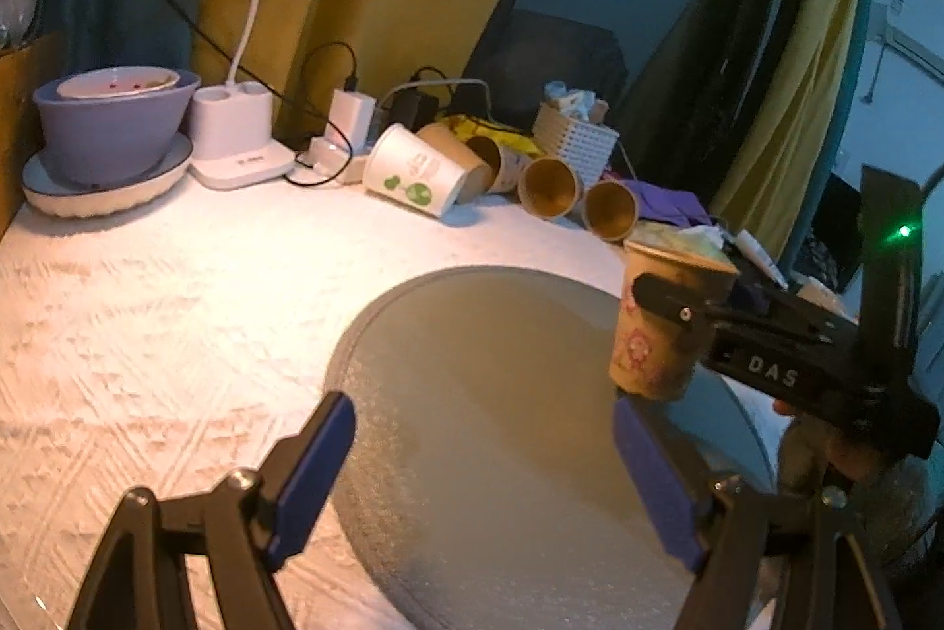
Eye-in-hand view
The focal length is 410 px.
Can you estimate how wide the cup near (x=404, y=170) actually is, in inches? Around 2.4in
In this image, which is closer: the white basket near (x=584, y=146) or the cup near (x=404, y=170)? The cup
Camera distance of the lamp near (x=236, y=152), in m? Around 0.329m
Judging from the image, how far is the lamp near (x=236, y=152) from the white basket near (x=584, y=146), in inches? Around 18.0in
